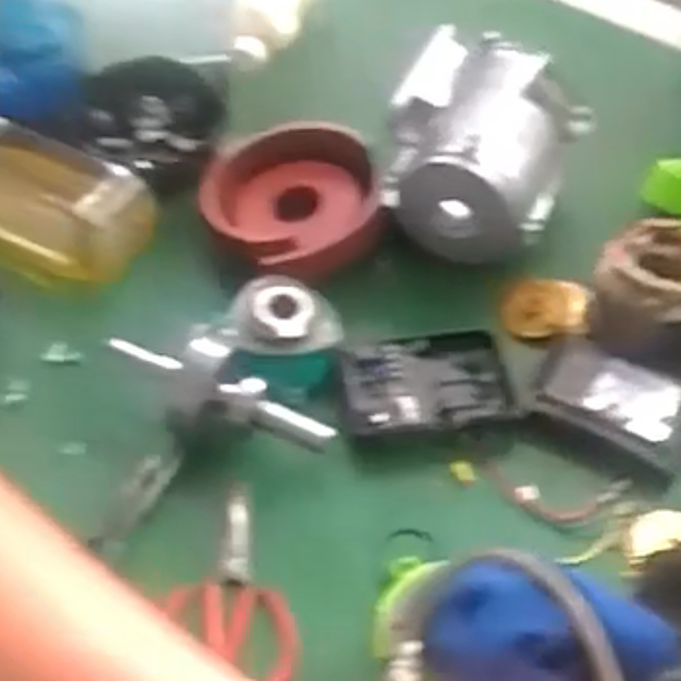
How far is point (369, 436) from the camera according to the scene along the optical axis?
91.0 centimetres

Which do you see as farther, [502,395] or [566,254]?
[566,254]

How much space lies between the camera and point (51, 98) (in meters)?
1.116

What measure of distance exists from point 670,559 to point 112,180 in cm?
52.0

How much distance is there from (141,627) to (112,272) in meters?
0.619

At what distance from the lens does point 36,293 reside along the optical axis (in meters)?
0.964

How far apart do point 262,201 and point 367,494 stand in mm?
306

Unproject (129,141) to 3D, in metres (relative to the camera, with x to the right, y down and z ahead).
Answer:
(-0.197, -0.186, 1.115)

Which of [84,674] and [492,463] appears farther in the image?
[492,463]

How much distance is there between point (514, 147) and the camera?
956 millimetres

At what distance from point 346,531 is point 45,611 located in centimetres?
48.0

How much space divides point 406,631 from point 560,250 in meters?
0.545

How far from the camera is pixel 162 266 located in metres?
0.996

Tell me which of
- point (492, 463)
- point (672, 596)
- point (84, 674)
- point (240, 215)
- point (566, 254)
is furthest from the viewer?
point (566, 254)

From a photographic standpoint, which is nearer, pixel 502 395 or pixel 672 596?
pixel 672 596

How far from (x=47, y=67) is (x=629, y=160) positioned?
1.882 ft

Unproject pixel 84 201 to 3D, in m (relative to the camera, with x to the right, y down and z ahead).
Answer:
(-0.211, -0.114, 0.987)

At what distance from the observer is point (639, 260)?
918mm

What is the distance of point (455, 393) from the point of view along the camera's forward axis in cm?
91.9

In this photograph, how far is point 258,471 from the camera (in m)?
0.878

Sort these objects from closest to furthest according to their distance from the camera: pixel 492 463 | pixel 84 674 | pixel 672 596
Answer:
pixel 84 674 < pixel 672 596 < pixel 492 463

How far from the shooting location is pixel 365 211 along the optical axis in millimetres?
1022

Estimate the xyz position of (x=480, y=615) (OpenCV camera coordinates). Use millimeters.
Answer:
(84, 165, 741)
